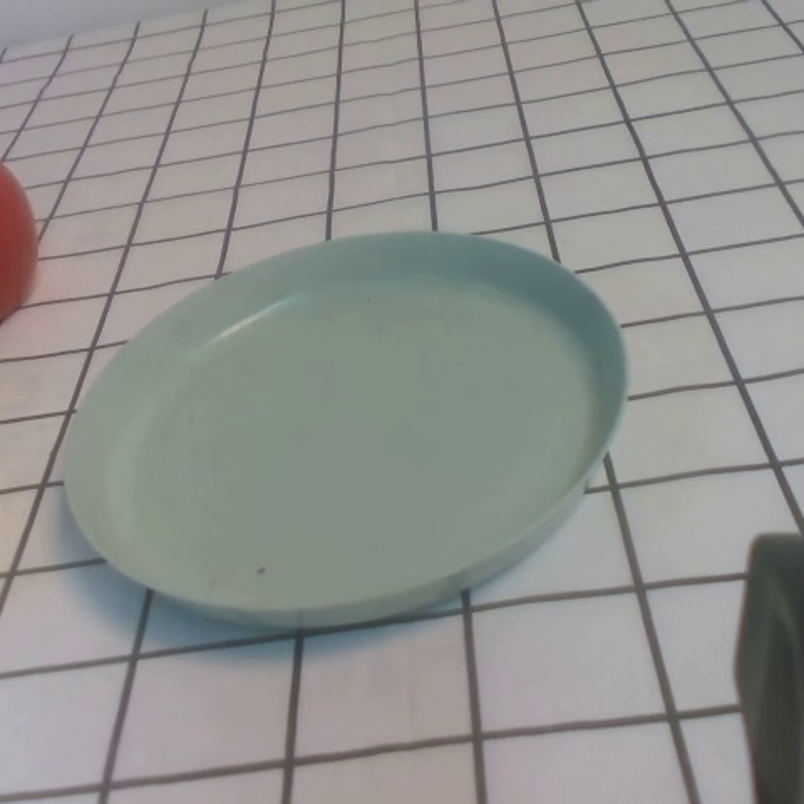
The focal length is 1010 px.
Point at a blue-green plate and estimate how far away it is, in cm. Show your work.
Location: (342, 421)
Edges: (69, 501), (625, 362)
Size in the image = √((625 - 69)² + (501 - 362)²) = 573 px
Actual size ≈ 19.6 cm
Depth = focal length · actual size / size in the image = 1010 · 19.6 / 573 = 34.5 cm
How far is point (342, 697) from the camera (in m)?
0.291
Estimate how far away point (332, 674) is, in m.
0.298
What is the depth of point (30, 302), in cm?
47.6
